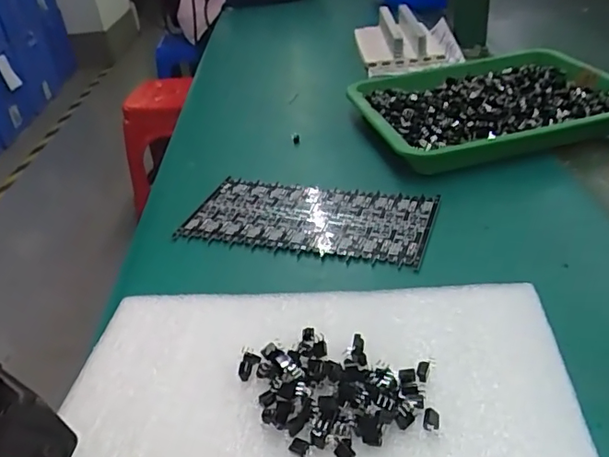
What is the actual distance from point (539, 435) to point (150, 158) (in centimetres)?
159.5

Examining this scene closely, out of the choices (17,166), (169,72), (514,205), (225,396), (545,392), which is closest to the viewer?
(545,392)

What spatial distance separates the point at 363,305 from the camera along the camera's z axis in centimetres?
27.1

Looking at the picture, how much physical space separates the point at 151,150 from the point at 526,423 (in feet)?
5.11

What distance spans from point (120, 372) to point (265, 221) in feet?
0.47

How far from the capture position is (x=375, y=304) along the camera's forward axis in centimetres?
27.1

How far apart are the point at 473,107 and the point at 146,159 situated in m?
1.39

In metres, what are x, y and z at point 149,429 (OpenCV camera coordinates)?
(-0.065, 0.085, 0.230)

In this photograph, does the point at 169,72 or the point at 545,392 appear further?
the point at 169,72

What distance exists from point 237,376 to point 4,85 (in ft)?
9.03

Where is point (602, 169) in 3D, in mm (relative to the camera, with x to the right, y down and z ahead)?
(215, -42, 383)

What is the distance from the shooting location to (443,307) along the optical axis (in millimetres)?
262

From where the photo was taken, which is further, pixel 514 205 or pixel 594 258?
pixel 514 205

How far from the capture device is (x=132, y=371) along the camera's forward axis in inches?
10.00

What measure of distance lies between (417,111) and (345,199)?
131mm

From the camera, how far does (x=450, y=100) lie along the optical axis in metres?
0.46

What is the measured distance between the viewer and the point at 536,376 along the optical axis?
222 mm

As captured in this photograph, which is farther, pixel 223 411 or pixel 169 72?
pixel 169 72

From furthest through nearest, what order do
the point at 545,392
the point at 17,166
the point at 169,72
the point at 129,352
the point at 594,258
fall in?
the point at 17,166 > the point at 169,72 > the point at 594,258 > the point at 129,352 > the point at 545,392

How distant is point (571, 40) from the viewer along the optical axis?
3.035 ft

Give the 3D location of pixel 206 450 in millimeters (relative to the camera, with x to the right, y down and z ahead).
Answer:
(-39, 88, 215)

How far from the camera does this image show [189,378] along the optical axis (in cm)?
24.9

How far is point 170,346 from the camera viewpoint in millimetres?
266
